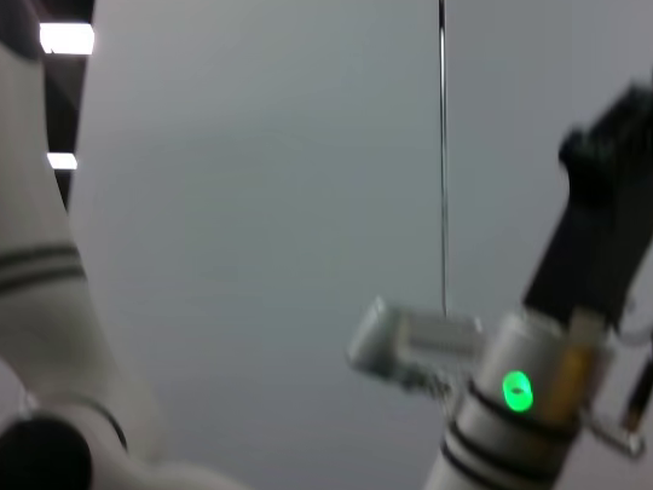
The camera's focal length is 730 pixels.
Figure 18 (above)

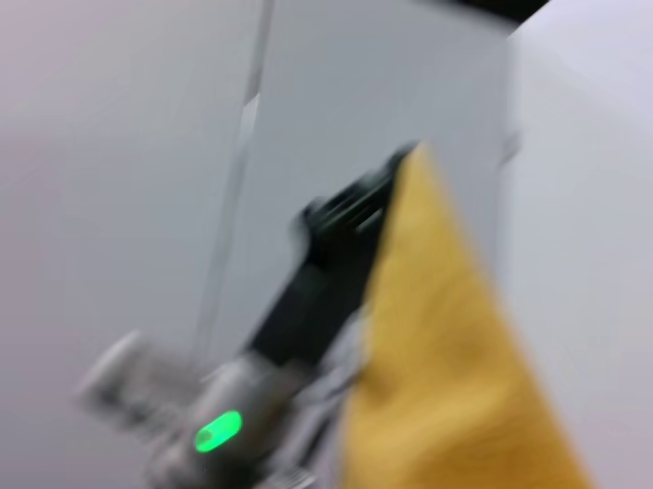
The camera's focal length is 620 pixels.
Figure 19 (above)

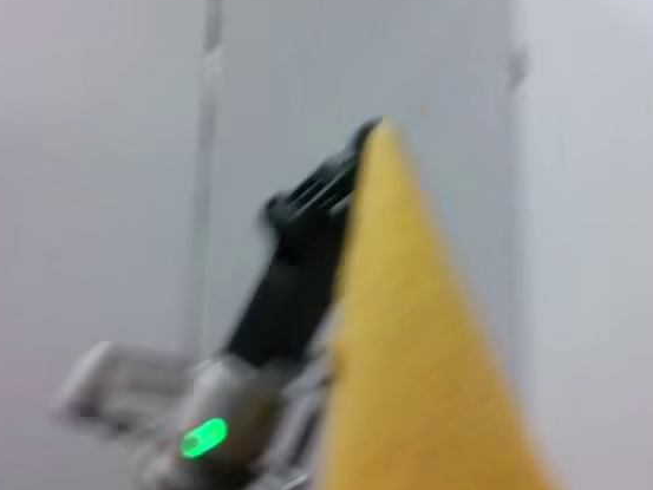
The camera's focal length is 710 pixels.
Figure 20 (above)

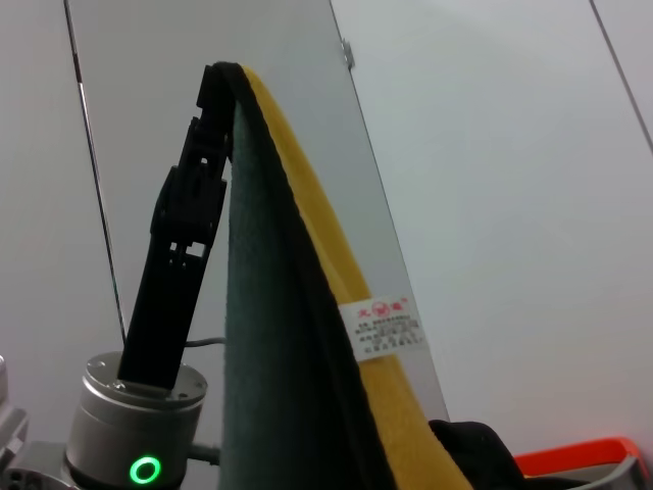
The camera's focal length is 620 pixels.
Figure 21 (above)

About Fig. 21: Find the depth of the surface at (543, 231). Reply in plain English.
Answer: From where the picture was taken, the surface at (543, 231) is about 28.6 inches away.
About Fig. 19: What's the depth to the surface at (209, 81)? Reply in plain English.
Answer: The picture puts the surface at (209, 81) at a depth of 31.3 inches.
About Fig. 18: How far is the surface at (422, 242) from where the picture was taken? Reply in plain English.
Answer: Relative to the camera, the surface at (422, 242) sits at a depth of 30.1 inches.
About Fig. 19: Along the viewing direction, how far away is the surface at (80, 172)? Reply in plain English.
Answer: The surface at (80, 172) has a depth from the camera of 28.1 inches.
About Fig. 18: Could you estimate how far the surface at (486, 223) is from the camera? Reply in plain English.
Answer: The surface at (486, 223) appears at a camera distance of 30.4 inches.
